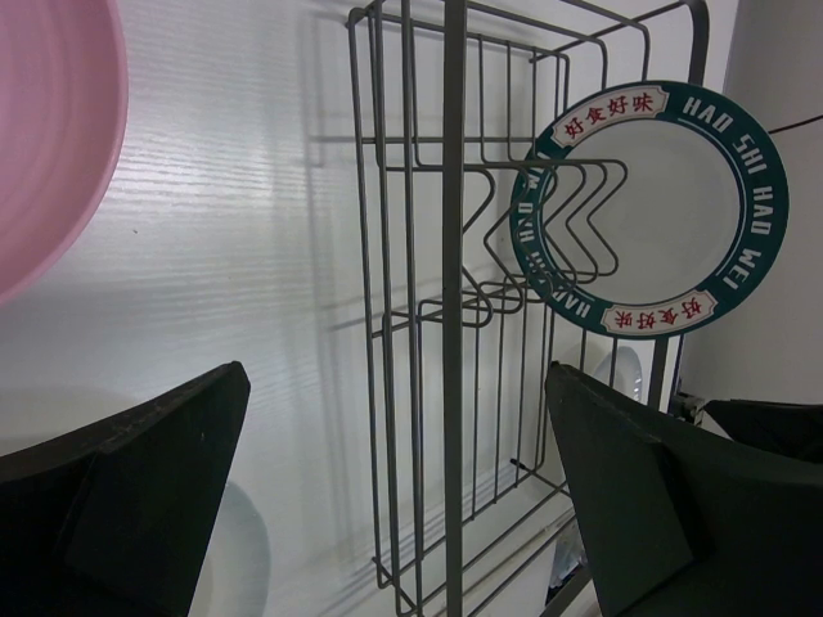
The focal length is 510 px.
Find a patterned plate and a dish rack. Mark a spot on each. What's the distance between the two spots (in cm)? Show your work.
Patterned plate: at (666, 225), depth ≈ 35.7 cm
Dish rack: at (458, 167), depth ≈ 19.5 cm
Difference in the image plane ≈ 16.2 cm
Depth difference = 35.7 - 19.5 = 16.2 cm
Straight-line distance = sqrt(difference in the image plane^2 + depth difference^2) = sqrt(16.2^2 + 16.2^2) = 22.9 cm
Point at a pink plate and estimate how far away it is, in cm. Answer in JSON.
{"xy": [64, 77], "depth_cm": 18.5}
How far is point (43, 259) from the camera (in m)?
0.18
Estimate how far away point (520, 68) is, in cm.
37.0
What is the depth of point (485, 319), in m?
0.40
